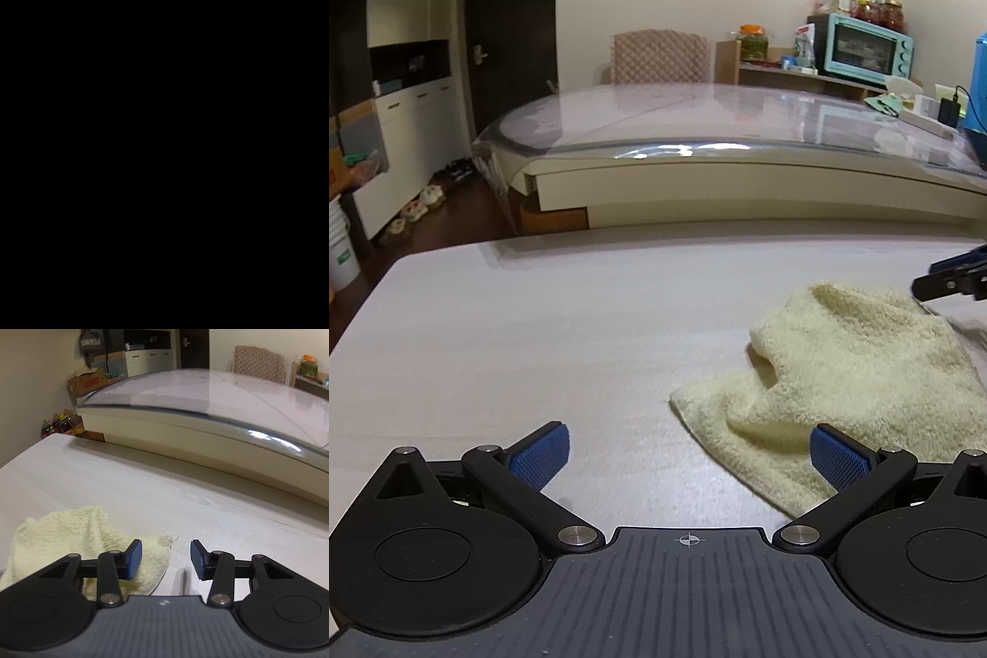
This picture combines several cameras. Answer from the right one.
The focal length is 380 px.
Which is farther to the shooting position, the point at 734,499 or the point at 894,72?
the point at 894,72

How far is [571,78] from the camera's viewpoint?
1.470m

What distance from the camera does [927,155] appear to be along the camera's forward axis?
1.285 feet

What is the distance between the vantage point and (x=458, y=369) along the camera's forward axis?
242 mm

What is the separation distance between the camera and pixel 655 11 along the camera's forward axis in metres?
1.245

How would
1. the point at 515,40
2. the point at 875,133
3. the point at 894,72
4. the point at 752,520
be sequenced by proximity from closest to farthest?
the point at 752,520 < the point at 875,133 < the point at 894,72 < the point at 515,40

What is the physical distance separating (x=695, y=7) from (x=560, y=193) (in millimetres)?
1583

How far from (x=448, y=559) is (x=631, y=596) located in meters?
0.030

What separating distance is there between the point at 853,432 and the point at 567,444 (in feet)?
0.433

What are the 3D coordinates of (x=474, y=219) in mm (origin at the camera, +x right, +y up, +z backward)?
(-1116, 652, -2032)

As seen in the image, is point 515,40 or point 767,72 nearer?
point 767,72

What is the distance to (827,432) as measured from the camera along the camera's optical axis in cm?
12.7

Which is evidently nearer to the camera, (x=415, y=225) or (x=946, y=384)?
(x=946, y=384)

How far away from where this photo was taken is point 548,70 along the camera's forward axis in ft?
8.316

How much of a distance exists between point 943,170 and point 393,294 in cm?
65.9

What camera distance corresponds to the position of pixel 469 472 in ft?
0.270

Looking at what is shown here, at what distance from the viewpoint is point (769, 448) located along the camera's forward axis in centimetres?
18.4

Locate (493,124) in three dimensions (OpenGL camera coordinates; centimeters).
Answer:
(-27.2, 32.6, -50.5)

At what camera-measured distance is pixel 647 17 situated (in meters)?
1.264

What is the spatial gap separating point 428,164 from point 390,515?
307.7cm

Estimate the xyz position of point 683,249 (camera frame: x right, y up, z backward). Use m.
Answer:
(0.023, 0.076, -0.354)

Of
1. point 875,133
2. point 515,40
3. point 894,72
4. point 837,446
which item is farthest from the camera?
point 515,40

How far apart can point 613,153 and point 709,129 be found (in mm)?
116
